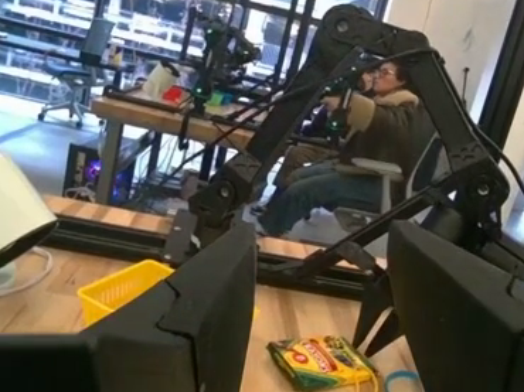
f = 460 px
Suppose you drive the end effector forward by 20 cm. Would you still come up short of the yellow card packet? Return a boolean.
true
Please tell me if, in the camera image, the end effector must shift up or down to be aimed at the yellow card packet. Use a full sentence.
Aiming the end effector at the yellow card packet requires, in the camera image, a move down.
